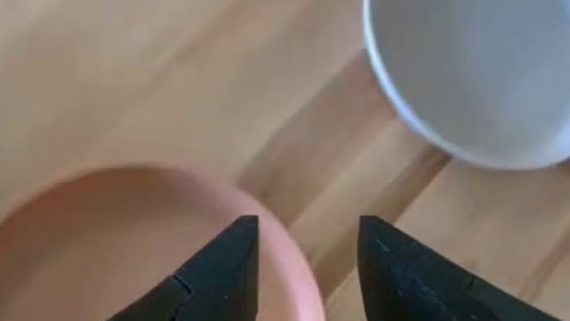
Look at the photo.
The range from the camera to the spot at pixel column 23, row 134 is 0.24 m.
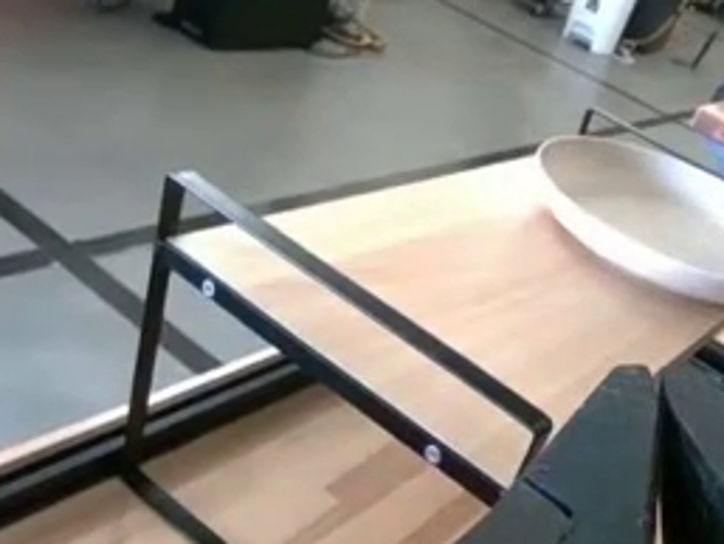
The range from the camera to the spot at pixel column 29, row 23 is 3.53 m.
